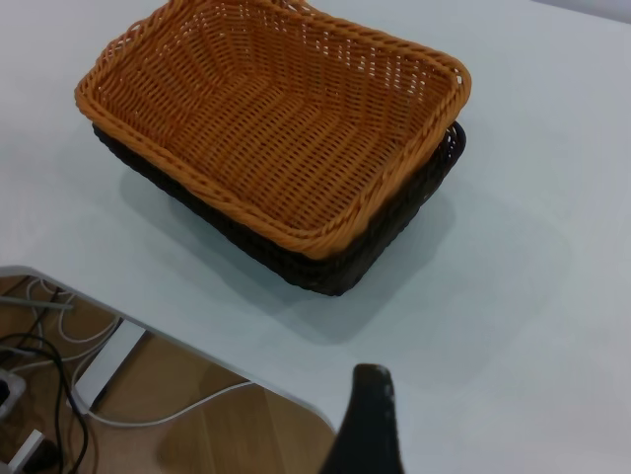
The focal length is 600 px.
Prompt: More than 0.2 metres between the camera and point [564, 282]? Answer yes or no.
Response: Yes.

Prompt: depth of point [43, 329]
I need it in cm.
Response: About 144.7 centimetres.

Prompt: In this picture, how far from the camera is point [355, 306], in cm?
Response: It's 52.5 centimetres away.

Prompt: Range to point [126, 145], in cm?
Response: About 48.1 centimetres from the camera.

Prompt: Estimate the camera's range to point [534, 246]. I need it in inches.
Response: I'd say 21.3 inches.

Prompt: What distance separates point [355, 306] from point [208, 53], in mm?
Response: Straight line: 287 millimetres.

